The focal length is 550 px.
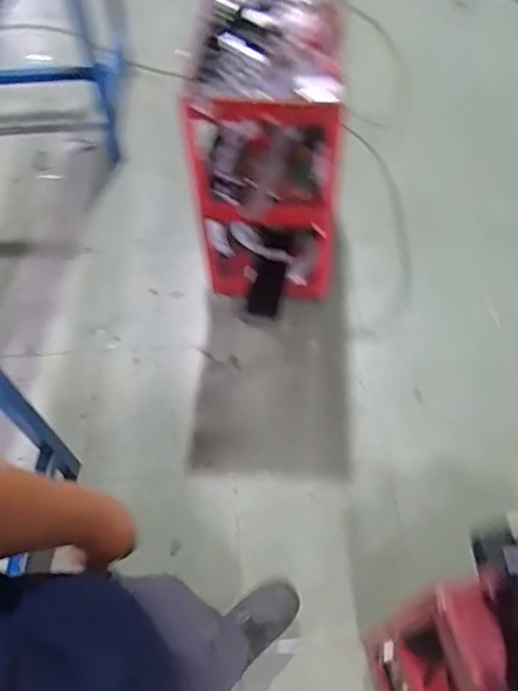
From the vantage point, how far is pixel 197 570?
1329 mm

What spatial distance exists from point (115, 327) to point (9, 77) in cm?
114.5

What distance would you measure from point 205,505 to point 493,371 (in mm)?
987

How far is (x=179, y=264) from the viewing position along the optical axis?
1.864m

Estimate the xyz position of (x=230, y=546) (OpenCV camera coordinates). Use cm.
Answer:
(-7.0, 49.9, 136.2)

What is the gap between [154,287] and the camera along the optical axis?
1831mm

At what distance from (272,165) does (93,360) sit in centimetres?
77.4

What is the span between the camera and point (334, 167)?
4.425 ft

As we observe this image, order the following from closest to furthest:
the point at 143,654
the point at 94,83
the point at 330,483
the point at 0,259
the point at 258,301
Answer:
the point at 143,654
the point at 330,483
the point at 258,301
the point at 0,259
the point at 94,83

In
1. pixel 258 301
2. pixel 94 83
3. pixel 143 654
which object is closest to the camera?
pixel 143 654

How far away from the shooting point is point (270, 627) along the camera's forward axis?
3.904 ft

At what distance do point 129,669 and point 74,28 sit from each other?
2745mm

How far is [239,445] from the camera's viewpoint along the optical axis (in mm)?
1521

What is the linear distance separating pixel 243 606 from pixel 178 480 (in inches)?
14.96

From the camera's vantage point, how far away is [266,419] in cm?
154.9

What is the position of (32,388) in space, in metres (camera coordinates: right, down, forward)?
(-0.656, 0.126, 1.598)

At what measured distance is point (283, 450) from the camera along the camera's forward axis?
1495 millimetres

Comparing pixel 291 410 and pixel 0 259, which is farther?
pixel 0 259

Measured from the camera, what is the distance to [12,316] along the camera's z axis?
187.7 cm

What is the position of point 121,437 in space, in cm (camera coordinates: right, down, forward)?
(-38.5, 25.8, 154.5)

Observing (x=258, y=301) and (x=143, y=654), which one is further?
(x=258, y=301)

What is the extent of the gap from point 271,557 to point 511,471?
732 mm

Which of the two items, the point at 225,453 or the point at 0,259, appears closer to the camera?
the point at 225,453
